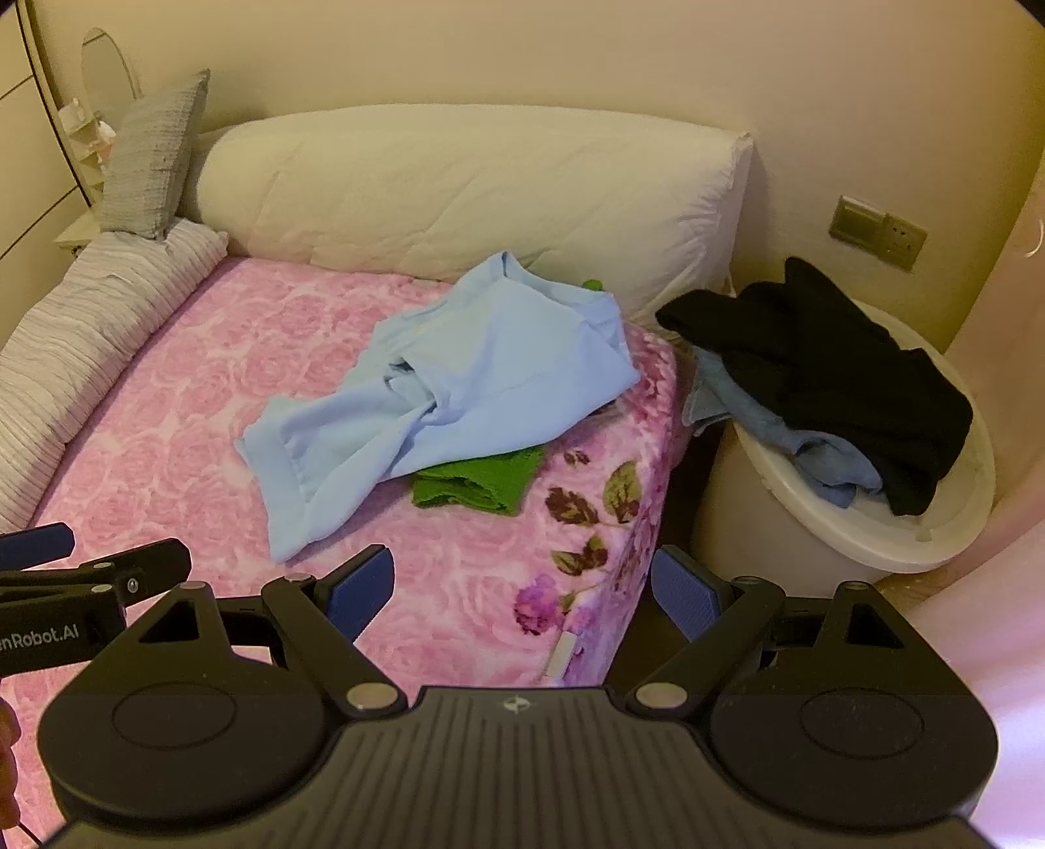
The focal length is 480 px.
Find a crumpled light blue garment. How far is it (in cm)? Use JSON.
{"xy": [445, 392], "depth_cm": 56.9}
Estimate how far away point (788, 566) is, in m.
0.573
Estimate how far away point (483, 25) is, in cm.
57.8
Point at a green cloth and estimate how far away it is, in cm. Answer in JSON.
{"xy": [480, 484], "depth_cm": 53.0}
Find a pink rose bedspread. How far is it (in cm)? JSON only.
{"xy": [196, 392], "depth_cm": 69.3}
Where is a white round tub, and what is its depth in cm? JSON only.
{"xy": [914, 543], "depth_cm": 43.7}
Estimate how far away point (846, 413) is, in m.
0.439
